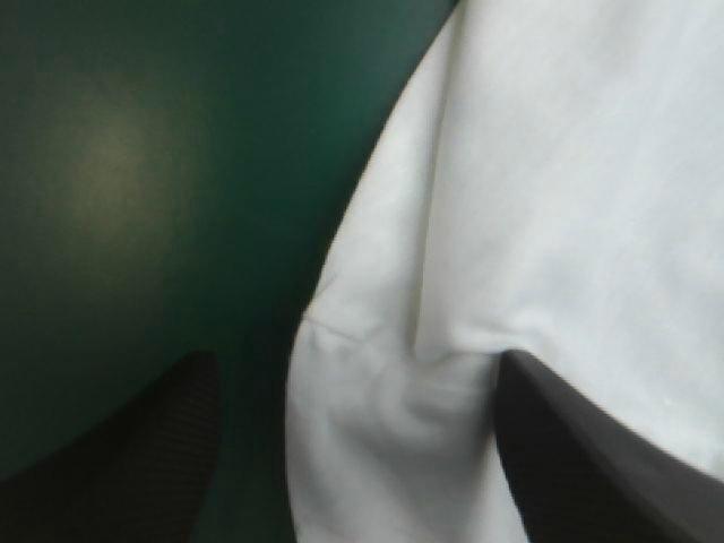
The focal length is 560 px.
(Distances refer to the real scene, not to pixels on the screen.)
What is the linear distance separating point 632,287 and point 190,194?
0.350 feet

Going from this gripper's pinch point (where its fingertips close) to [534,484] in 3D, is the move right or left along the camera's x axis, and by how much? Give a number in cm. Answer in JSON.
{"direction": "right", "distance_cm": 3.0}

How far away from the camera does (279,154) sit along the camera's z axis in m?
0.126

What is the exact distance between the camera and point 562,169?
0.126 m

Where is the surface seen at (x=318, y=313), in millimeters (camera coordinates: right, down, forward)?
(-9, 16, 128)

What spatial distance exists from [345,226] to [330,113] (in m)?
0.026

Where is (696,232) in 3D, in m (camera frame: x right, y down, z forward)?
(0.080, -0.003, 0.134)

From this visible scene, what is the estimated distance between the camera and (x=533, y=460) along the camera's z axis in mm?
99

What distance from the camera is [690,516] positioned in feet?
0.207

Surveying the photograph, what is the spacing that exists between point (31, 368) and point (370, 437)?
0.265 feet

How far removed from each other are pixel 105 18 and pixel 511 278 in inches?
4.12

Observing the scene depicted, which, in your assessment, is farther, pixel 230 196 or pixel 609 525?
pixel 230 196

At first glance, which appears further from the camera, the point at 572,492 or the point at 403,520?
the point at 403,520

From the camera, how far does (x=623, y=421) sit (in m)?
0.138

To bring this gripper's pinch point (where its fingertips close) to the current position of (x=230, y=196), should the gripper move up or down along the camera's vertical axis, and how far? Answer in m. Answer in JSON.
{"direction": "up", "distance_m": 0.042}

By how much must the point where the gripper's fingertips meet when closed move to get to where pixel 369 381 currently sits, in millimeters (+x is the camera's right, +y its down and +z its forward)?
(1, 0, 9)

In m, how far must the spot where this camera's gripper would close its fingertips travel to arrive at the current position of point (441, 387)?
0.018

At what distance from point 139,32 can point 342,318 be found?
0.252 ft

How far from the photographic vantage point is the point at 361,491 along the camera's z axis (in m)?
0.131

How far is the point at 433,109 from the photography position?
0.126 meters

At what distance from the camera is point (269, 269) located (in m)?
0.130

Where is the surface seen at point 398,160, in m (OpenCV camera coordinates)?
(0.009, -0.019, 0.127)

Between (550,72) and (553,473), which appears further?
(550,72)

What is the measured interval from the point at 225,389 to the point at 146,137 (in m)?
0.061

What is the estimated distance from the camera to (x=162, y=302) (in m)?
0.131
